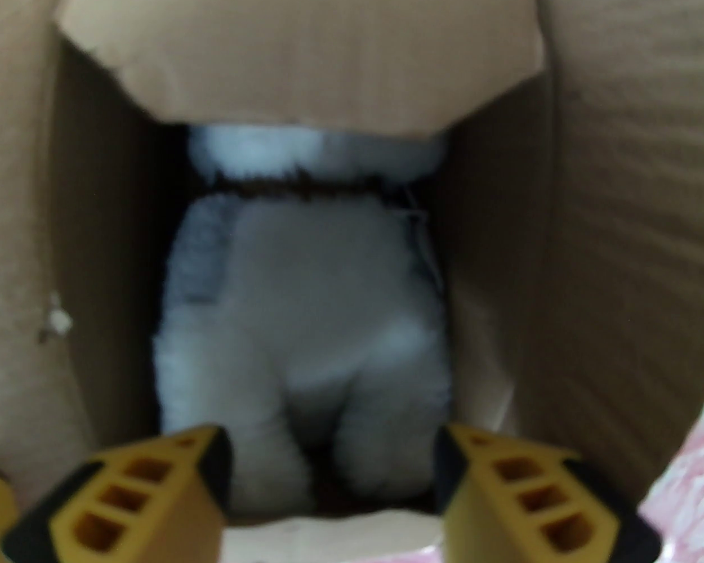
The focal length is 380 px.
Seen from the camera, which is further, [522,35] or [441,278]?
[441,278]

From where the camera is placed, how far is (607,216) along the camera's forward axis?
64mm

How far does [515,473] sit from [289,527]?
0.252 ft

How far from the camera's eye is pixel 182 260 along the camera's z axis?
0.394ft

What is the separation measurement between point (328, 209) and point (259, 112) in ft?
0.207

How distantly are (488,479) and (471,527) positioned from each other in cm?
1.6

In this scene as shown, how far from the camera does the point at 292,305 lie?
0.400ft

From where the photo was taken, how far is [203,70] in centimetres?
6.4

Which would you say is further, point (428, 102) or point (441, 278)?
point (441, 278)

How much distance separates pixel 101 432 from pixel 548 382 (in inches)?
5.52

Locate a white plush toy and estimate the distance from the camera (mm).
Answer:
(310, 308), 123 mm

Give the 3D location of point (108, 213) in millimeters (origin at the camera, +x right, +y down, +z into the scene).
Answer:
(-77, -21, 98)

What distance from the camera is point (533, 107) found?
82mm

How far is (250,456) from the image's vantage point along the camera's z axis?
4.41 inches

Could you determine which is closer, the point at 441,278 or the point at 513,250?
the point at 513,250

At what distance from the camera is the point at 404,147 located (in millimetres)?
128

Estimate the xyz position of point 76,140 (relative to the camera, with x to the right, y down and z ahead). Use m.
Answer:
(-0.075, -0.038, 0.075)

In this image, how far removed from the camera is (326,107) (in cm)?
7.3
